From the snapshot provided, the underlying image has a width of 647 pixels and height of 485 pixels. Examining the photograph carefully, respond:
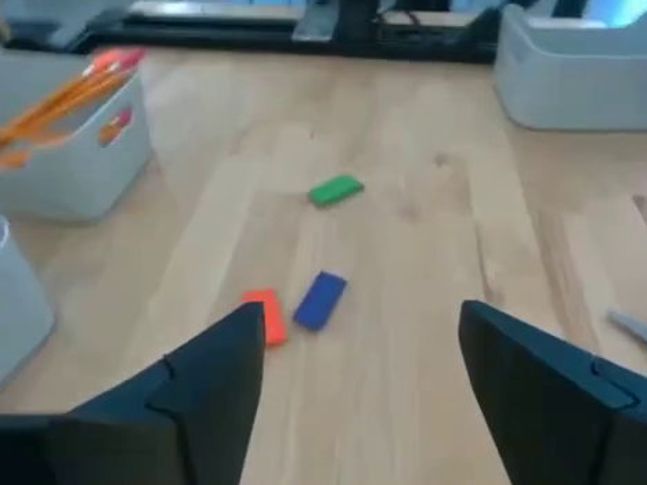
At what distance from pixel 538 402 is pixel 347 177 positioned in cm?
34.2

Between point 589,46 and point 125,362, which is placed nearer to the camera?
point 125,362

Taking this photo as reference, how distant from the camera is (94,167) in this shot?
352mm

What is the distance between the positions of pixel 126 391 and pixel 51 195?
345 millimetres

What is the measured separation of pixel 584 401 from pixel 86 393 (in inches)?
11.15

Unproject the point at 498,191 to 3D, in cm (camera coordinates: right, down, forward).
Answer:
(15.6, -4.6, 39.8)

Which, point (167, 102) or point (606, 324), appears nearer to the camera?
point (606, 324)

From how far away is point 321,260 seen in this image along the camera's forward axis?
0.34m

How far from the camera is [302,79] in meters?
0.55

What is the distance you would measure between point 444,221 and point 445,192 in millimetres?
40

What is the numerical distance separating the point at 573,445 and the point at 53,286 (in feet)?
1.16

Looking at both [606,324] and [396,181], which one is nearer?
[606,324]

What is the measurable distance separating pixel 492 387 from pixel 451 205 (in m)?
0.31

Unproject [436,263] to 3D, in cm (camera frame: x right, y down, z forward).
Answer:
(8.6, 1.6, 34.1)

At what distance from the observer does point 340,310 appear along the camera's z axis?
0.31m

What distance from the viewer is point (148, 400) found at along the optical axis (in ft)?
0.20

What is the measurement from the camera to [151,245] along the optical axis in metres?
0.36

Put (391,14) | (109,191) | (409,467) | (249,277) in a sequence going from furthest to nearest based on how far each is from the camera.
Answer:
(391,14) > (109,191) > (249,277) > (409,467)

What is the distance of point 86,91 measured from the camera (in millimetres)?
395

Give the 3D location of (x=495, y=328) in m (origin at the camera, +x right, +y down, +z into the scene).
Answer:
(0.034, 0.017, 0.088)

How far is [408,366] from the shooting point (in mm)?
280

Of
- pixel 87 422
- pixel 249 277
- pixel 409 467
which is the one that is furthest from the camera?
pixel 249 277

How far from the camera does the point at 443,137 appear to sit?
0.46 meters
